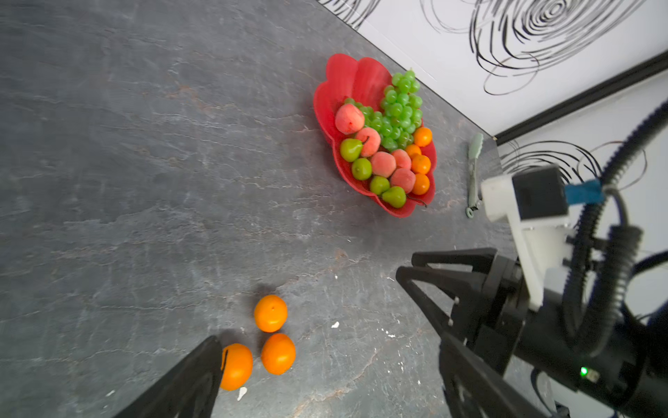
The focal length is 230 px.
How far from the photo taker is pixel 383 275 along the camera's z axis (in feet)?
1.160

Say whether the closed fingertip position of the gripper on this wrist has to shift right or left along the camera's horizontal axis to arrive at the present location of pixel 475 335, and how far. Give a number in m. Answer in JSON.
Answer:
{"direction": "right", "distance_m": 0.111}

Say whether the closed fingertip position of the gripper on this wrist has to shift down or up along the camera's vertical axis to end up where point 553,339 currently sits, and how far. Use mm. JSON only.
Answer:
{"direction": "down", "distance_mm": 32}

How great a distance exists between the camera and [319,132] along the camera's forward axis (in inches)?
13.96

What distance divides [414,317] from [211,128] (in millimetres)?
378

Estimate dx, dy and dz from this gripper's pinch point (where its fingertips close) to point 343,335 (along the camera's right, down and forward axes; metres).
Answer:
(0.016, 0.094, 0.196)

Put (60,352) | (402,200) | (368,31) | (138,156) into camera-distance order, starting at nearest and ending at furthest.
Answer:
(60,352)
(138,156)
(402,200)
(368,31)

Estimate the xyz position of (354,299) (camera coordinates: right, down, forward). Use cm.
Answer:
(3.1, 11.1, 31.4)

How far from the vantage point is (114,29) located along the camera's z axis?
0.772 ft

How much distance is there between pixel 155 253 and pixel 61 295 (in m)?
0.061

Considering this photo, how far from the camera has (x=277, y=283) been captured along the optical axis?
0.262 m

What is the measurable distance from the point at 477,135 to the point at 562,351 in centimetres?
60.2

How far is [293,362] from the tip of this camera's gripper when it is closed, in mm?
163

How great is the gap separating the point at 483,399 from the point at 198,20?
0.410 m

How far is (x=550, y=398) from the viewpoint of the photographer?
21.65 inches

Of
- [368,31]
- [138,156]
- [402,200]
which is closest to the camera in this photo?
[138,156]

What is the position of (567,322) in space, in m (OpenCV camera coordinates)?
(0.160, 0.071, 0.158)

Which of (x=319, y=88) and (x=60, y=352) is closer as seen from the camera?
(x=60, y=352)

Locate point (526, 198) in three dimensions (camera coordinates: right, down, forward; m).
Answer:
(0.134, -0.009, 0.160)

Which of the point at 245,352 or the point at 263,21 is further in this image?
the point at 263,21

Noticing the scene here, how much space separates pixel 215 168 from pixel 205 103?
74 millimetres

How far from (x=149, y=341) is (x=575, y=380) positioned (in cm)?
31.6

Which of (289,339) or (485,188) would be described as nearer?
(485,188)

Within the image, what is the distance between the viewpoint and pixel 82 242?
18.5cm

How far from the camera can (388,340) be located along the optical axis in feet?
1.076

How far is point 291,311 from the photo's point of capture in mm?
263

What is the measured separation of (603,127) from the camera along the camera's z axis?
0.619m
